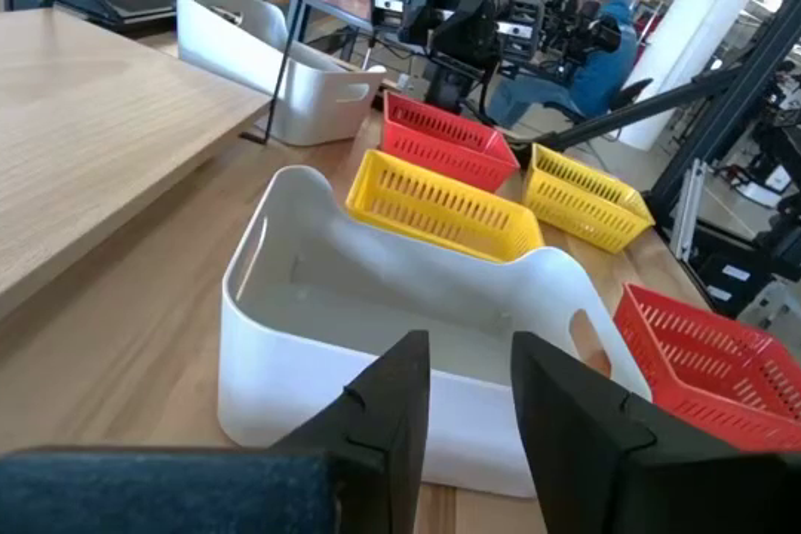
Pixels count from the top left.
Which half, bottom or top, does the red basket at (726, 378) occupy after the frame is given a three-quarter turn clockwise?
top
Would taping a card over the right half of the image leave the red basket at (726, 378) mostly uncovered?
no
